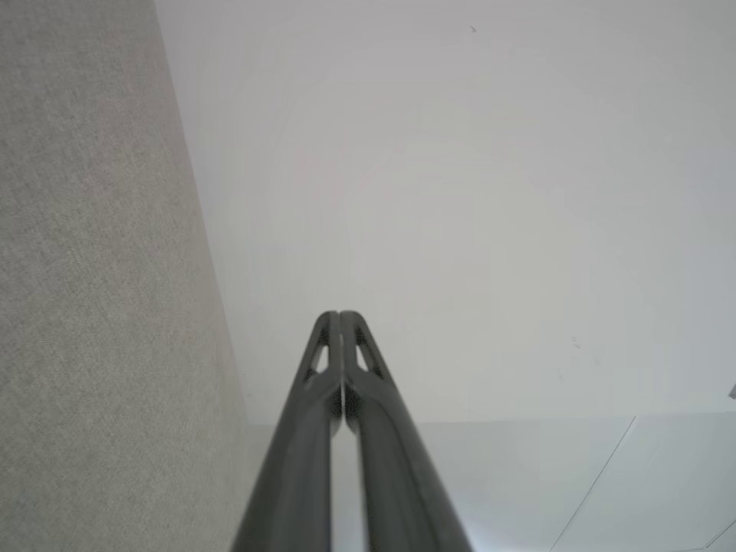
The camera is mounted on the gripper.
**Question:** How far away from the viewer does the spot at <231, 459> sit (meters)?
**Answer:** About 0.45 meters.

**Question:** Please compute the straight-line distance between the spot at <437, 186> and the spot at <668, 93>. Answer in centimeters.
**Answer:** About 30 centimeters.

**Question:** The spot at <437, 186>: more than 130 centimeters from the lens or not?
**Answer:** No.

